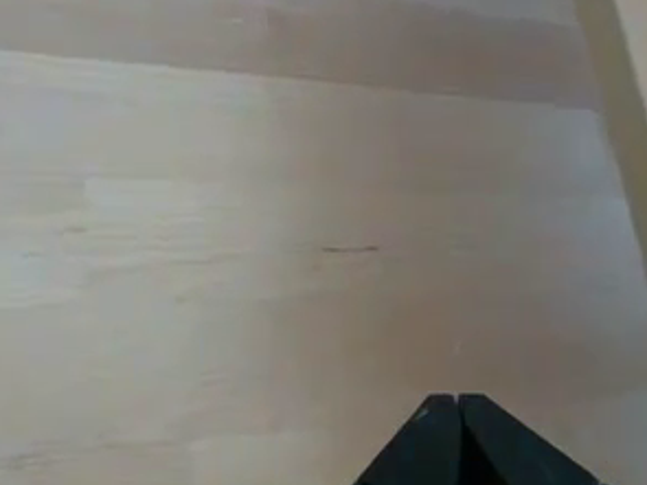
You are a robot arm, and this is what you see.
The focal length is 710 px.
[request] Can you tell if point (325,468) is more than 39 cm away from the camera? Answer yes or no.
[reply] no
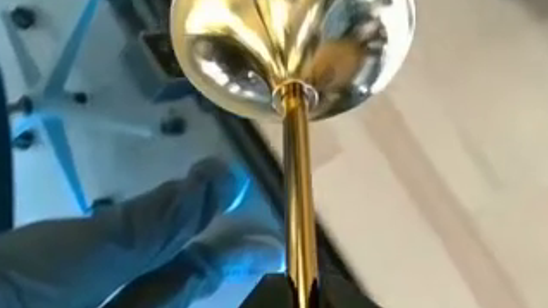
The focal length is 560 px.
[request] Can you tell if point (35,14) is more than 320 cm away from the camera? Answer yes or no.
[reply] no
